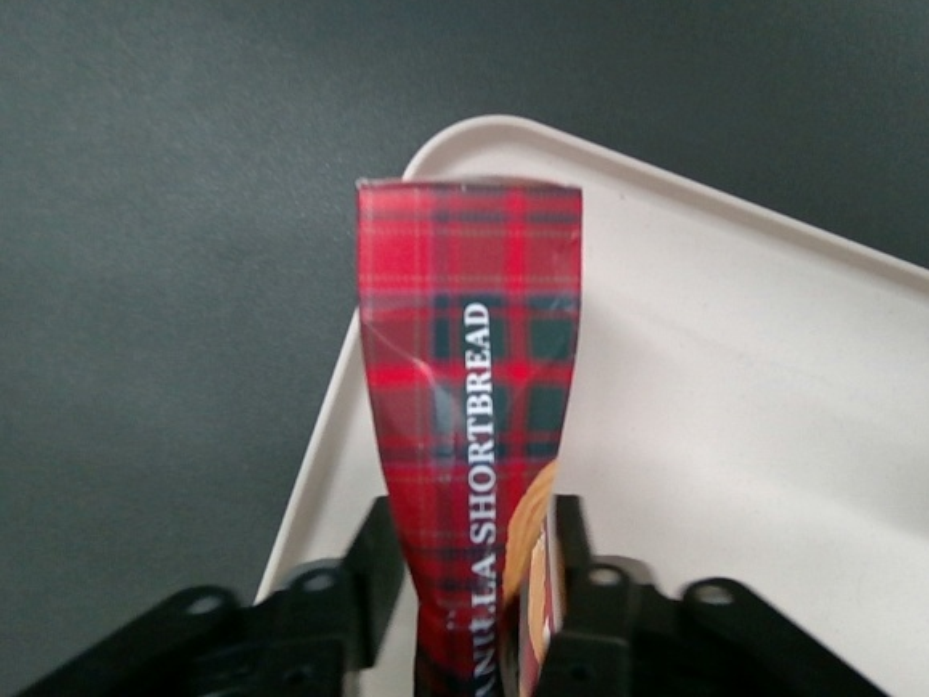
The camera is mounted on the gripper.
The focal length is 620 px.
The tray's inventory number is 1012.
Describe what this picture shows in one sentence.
A black gripper holds a red tartan package of shortbread over a pale tray with rounded corners on a dark surface.

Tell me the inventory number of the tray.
The tray's inventory number is 1012.

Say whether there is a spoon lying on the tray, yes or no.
No, there is no spoon on the tray.

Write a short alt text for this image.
Gripper holding a tartan shortbread package above an off-white tray.

